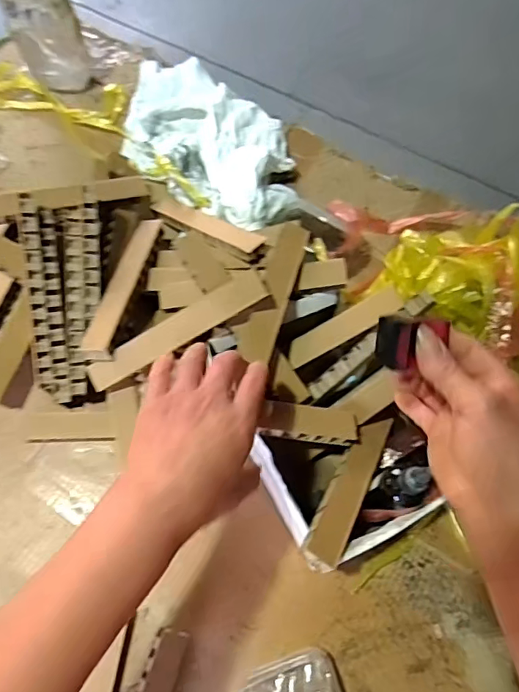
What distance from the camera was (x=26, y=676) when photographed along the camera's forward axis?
23.3cm

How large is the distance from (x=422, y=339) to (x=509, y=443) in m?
0.08

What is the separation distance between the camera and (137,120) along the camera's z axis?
0.71m

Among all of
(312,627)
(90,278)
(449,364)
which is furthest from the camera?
(90,278)

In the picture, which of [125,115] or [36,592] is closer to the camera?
[36,592]

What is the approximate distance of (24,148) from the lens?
70.5 cm

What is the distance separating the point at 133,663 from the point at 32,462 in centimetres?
21.4

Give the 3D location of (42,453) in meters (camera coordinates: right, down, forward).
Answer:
(-0.226, 0.112, 0.523)

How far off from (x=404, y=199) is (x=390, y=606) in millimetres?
499

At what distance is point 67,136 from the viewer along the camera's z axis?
704mm

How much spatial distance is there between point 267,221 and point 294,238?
10.0 centimetres

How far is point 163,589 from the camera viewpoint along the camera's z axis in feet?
1.57

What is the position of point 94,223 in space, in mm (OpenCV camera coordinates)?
(-177, -132, 541)

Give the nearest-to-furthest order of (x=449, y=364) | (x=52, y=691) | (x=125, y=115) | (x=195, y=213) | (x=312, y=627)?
1. (x=52, y=691)
2. (x=449, y=364)
3. (x=312, y=627)
4. (x=195, y=213)
5. (x=125, y=115)

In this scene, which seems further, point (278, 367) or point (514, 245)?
point (514, 245)

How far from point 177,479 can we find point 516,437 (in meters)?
0.21

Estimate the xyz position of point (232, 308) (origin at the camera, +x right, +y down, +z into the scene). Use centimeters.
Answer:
(-2.5, -3.6, 47.3)

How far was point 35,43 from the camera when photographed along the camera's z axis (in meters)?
0.68

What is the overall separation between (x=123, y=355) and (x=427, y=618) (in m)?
0.39

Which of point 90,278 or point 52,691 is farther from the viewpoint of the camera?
point 90,278

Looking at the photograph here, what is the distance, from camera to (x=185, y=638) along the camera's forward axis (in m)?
0.45

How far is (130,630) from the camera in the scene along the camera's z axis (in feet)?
1.51

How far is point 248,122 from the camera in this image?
2.279ft
